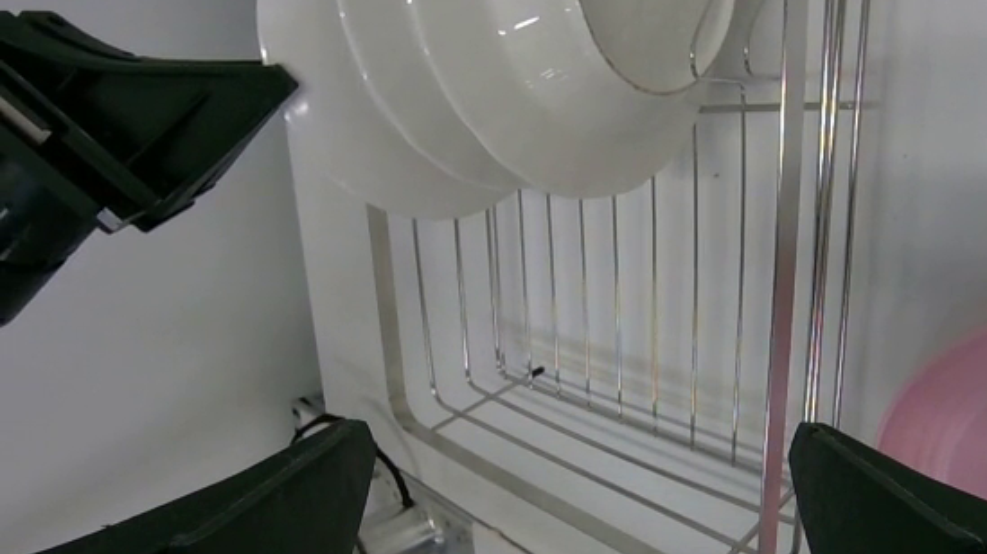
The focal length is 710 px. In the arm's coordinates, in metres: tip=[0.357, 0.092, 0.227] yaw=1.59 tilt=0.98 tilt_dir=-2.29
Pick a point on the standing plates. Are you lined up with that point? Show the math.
Standing plates: at (540, 38)
Going straight down, the gripper lands at: (983, 285)
Offset right in the picture ≈ -0.111 m
Offset up in the picture ≈ 0.097 m
Picture right, in the arm's axes = (cos(yaw), sin(yaw)) = (cos(1.59), sin(1.59)) = (-0.019, 1.000)
Picture up, in the arm's axes = (-sin(yaw), cos(yaw)) = (-1.000, -0.019)
Move = offset right × picture right + offset up × picture up = -0.111 × (-0.019, 1.000) + 0.097 × (-1.000, -0.019) = (-0.095, -0.113) m
Goal = tip + move = (0.357, 0.092) + (-0.095, -0.113) = (0.262, -0.021) m
Length of the move = √((-0.095)² + (-0.113)²) = 0.148 m
Lined up (within 0.02 m)? 0.148 ≥ 0.02, so no
